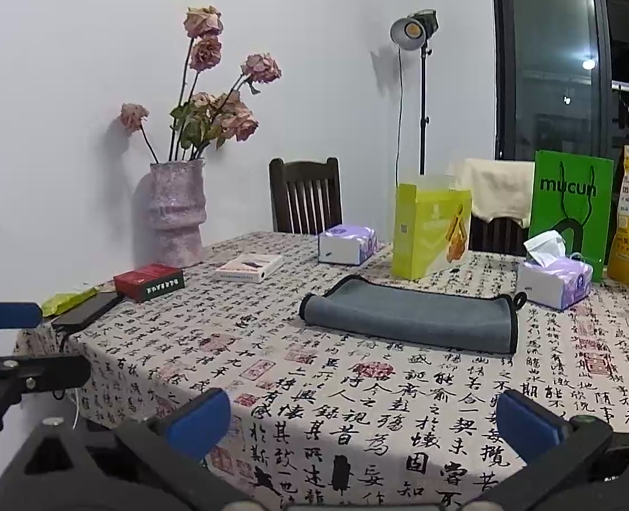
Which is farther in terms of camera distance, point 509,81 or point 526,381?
point 509,81

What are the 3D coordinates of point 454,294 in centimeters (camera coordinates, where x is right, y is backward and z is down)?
(23.1, -64.7, 6.3)

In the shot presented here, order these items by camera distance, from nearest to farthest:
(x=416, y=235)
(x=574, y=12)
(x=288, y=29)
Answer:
(x=416, y=235) → (x=288, y=29) → (x=574, y=12)

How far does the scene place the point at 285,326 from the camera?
1.874 ft

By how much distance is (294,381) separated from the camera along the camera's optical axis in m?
0.423

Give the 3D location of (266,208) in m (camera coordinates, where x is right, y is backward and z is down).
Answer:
(-0.161, -1.356, -0.155)

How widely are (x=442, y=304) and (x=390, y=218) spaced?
5.410 feet

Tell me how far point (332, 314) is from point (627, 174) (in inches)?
26.50

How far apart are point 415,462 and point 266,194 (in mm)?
1144

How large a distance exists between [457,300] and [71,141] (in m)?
0.801

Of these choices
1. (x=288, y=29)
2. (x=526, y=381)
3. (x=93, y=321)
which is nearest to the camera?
(x=526, y=381)

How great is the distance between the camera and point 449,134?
206.5 cm

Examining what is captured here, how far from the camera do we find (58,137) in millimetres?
686

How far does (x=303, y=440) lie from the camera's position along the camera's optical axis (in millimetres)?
343

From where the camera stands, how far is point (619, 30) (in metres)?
2.304

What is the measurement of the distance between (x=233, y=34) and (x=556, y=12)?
6.274 feet

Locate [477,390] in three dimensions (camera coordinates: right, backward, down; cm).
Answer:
(16.7, -38.3, 13.9)

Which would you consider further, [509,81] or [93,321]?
[509,81]

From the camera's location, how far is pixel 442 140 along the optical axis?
81.47 inches

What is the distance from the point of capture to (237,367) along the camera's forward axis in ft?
1.494

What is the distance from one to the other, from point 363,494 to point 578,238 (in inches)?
27.61

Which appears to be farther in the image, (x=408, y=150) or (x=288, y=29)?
(x=408, y=150)

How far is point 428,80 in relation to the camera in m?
2.029
